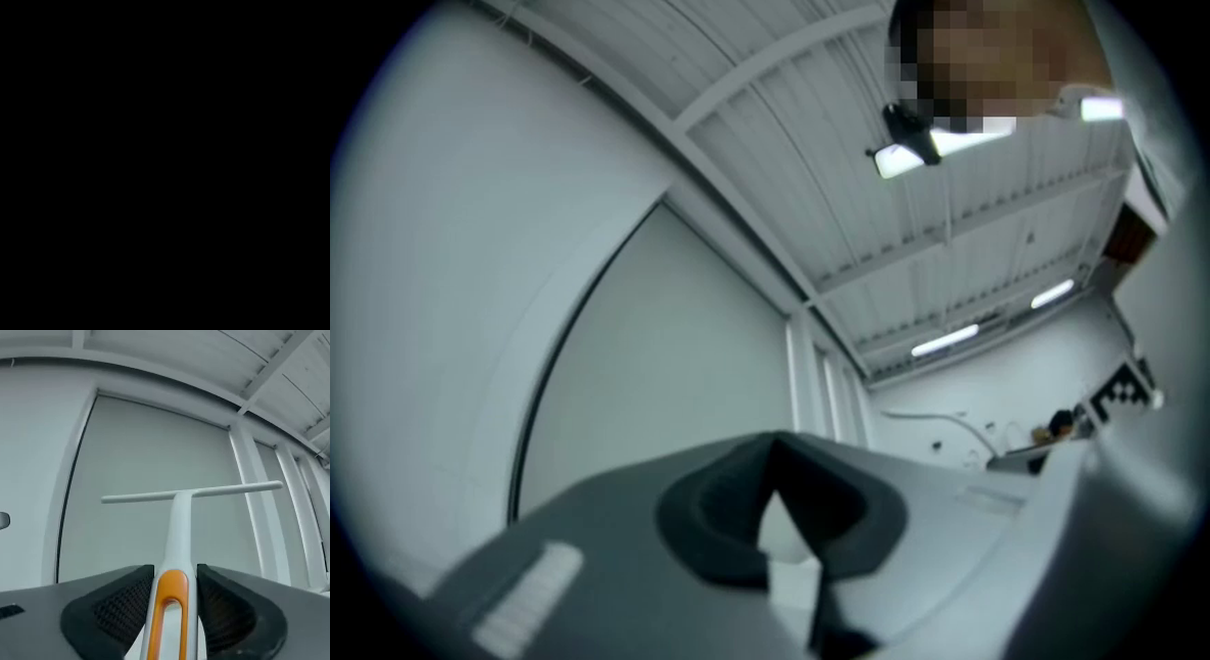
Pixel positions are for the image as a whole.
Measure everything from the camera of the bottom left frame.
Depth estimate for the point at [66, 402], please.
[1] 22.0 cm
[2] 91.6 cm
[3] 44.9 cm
2
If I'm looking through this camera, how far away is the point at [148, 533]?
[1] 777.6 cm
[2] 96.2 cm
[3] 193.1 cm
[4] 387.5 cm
2
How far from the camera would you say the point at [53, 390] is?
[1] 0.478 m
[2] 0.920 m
2
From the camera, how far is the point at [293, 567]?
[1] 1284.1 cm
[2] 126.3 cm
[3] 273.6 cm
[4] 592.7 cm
2
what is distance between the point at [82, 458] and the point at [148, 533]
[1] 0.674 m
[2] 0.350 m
1
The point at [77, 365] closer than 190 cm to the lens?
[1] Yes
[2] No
1
